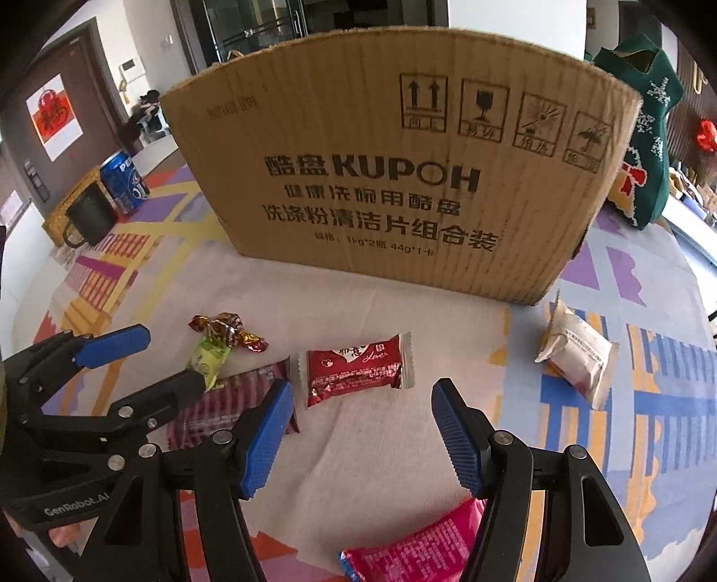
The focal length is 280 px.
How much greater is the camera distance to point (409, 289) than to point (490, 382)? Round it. 4 centimetres
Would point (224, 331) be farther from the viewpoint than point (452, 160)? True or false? True
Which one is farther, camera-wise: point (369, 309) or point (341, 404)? Point (369, 309)
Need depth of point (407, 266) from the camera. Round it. 17 centimetres
